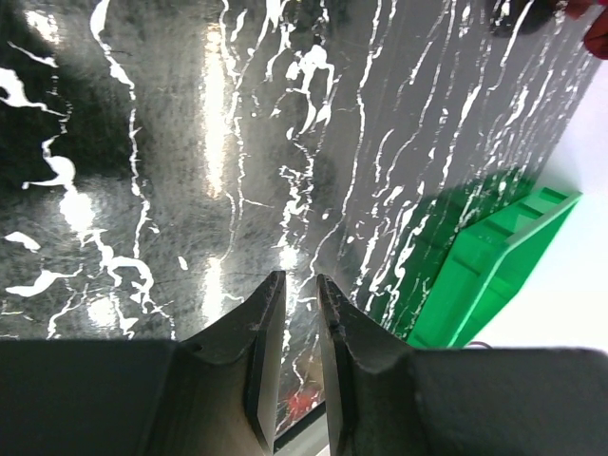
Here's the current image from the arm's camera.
the point at <273, 44> distance from viewpoint = 16 centimetres.
the point at <500, 24> vs the point at <243, 116> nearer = The point at <243, 116>.
farther object (the point at <147, 196> | the point at <316, 377>) = The point at <316, 377>.
range delta the point at <314, 361> minus the point at <254, 186> = 18 centimetres.
distance between the point at <254, 186> and the point at <243, 116> = 4 centimetres.
Distance (the point at <273, 44>, the point at <314, 361>) = 30 centimetres.
